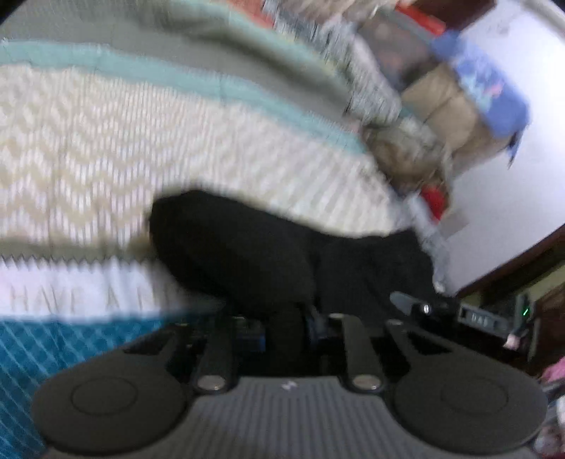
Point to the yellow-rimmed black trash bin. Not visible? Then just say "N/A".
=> N/A
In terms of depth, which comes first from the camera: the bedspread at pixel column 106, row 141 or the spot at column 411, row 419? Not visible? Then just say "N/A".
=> The spot at column 411, row 419.
